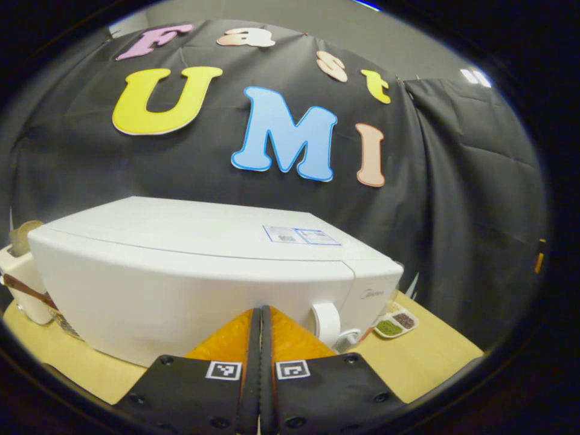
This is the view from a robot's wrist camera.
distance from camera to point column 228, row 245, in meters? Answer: 0.170m.
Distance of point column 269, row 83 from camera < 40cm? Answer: No.
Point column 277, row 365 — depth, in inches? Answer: 2.5in.
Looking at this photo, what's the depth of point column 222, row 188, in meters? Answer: 0.560m.
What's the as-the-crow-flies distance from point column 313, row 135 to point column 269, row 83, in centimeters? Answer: 27.1cm.
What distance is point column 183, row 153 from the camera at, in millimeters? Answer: 493mm.
